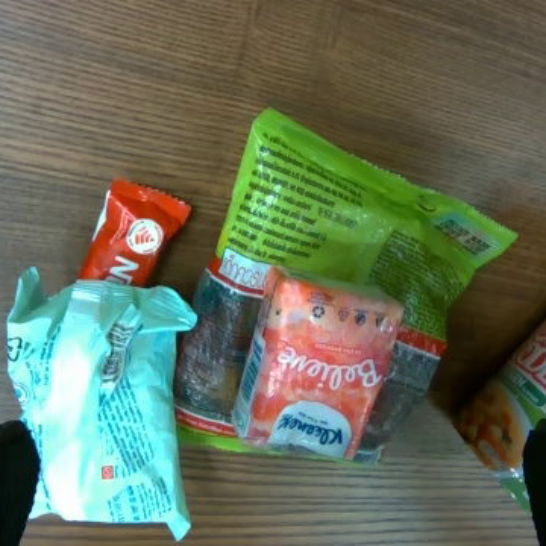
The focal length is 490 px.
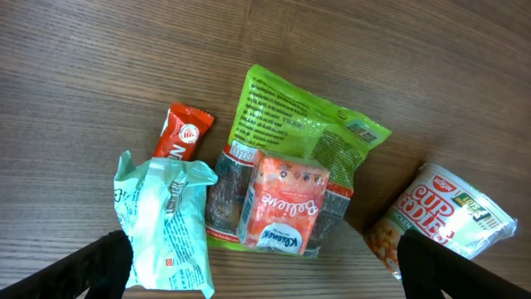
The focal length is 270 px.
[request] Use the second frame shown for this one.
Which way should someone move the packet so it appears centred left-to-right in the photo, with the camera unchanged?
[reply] Right
